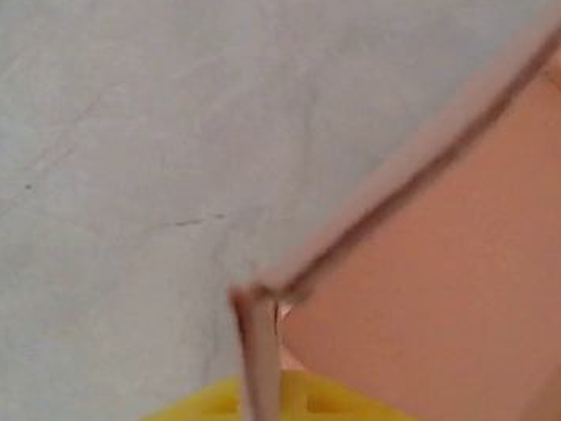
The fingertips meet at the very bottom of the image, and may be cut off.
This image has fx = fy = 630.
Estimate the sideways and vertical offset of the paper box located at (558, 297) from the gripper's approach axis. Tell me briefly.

You'd move 102 millimeters to the right and 64 millimeters down.

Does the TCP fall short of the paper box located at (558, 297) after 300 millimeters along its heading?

No.

